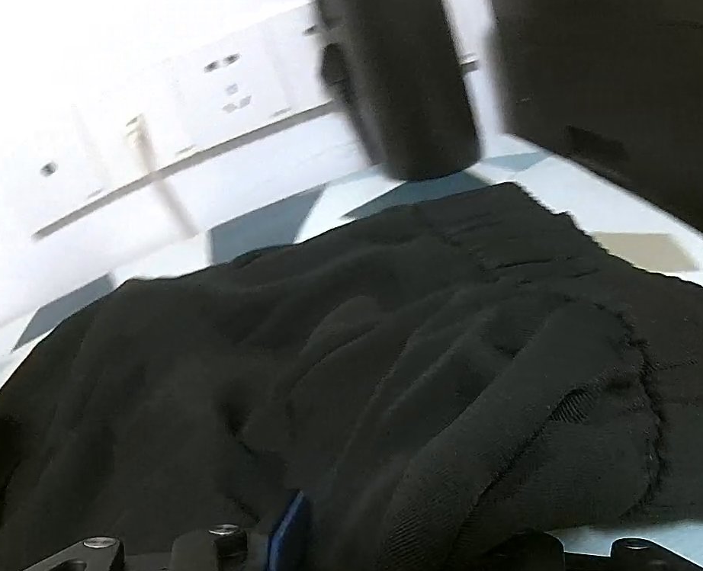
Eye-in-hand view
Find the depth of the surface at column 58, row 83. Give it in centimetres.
about 42.0 cm
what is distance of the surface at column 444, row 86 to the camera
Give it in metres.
about 0.401 m
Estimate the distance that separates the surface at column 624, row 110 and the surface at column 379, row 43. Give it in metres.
about 0.174 m
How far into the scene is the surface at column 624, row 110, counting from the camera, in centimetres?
about 32.2 cm
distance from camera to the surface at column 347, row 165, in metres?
about 0.502 m
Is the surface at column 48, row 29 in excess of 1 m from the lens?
no
